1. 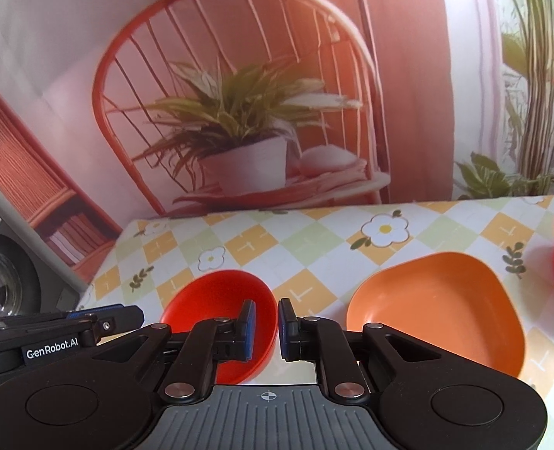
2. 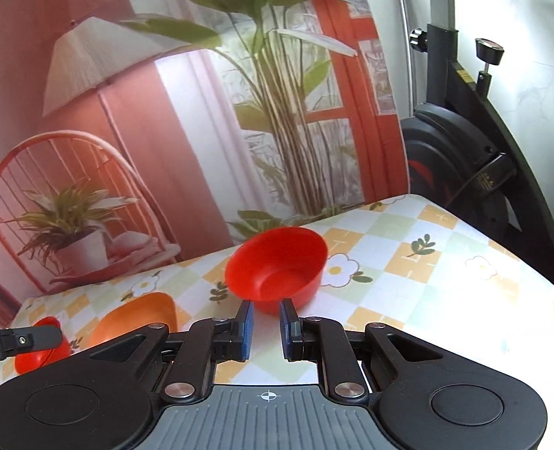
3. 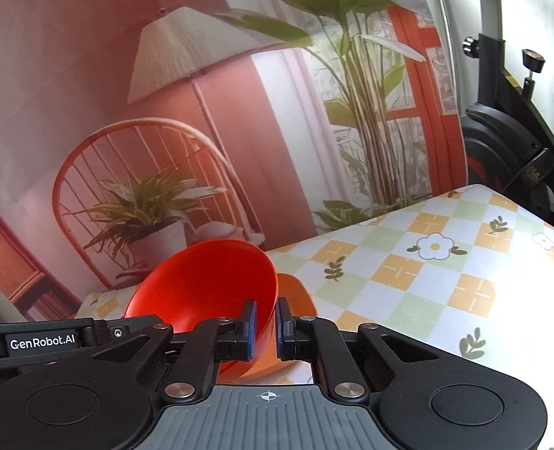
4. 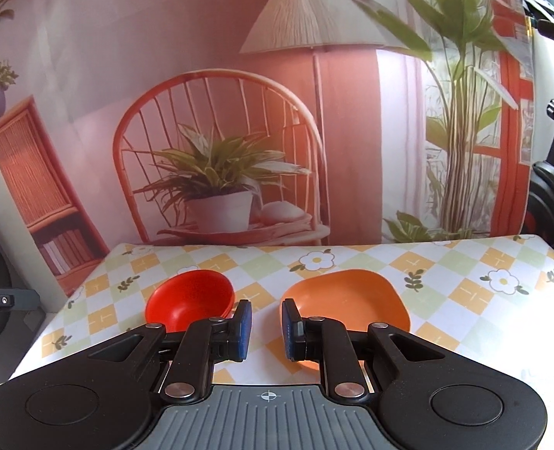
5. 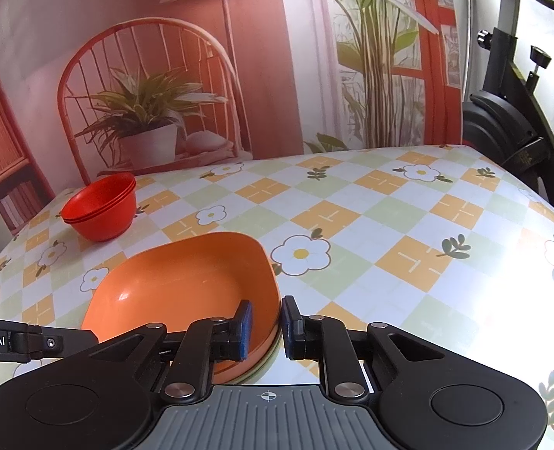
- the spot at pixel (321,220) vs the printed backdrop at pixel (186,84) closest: spot at pixel (321,220)
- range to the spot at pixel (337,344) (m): 0.078
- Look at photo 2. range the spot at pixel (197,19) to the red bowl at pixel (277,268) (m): 0.412
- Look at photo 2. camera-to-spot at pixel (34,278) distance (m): 0.532
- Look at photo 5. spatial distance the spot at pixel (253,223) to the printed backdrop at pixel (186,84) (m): 0.372
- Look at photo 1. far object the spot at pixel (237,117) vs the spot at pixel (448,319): spot at pixel (237,117)
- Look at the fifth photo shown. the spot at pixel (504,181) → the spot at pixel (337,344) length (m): 0.424
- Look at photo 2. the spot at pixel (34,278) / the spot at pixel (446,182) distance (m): 1.020
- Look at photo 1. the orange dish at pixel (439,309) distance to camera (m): 0.227
